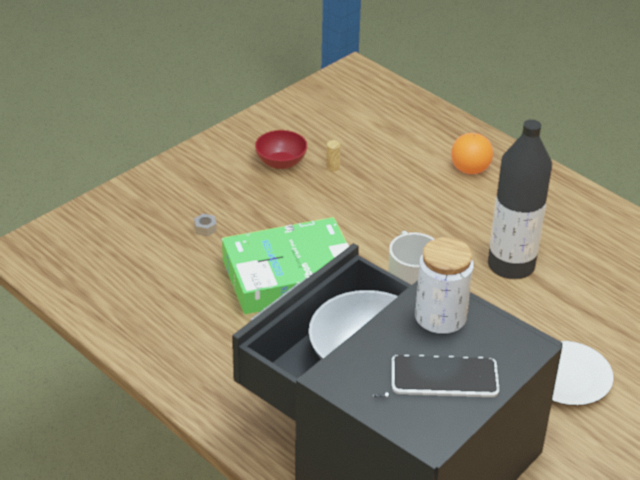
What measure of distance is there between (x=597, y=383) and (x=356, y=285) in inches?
17.02

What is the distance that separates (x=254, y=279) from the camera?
228.3 centimetres

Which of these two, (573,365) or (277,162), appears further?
(277,162)

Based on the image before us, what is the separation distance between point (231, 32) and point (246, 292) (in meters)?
2.540

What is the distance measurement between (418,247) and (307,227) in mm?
208

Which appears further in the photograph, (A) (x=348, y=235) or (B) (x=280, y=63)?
(B) (x=280, y=63)

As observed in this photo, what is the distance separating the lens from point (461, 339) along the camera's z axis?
6.291 feet

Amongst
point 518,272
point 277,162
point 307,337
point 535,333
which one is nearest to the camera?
point 535,333

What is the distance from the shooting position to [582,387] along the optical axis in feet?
7.110

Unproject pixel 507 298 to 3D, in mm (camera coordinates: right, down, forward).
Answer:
(333, 104, 2335)

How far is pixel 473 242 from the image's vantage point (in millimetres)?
2452

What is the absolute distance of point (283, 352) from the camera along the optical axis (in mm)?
2039

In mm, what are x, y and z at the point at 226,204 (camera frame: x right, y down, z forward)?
(-180, -68, 2524)

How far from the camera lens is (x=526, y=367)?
1.876 metres

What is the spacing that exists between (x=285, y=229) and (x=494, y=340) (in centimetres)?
59.2

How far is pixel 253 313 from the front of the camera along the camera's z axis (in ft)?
7.524

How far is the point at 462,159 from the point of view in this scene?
8.429ft

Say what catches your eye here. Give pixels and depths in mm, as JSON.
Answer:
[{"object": "phone", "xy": [444, 376], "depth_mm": 1848}, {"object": "jar", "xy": [444, 285], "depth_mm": 1858}]
